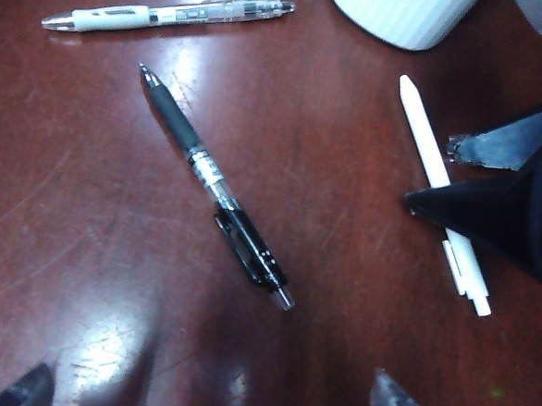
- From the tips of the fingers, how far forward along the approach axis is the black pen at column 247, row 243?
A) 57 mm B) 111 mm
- B
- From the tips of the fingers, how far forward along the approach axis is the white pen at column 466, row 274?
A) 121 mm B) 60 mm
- A
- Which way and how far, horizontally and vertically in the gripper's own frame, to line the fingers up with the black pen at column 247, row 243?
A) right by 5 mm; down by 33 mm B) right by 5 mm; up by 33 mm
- A
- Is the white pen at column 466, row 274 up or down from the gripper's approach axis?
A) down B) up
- A
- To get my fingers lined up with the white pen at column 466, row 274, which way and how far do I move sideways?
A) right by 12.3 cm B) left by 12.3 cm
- A
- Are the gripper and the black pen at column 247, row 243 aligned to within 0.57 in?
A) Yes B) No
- B
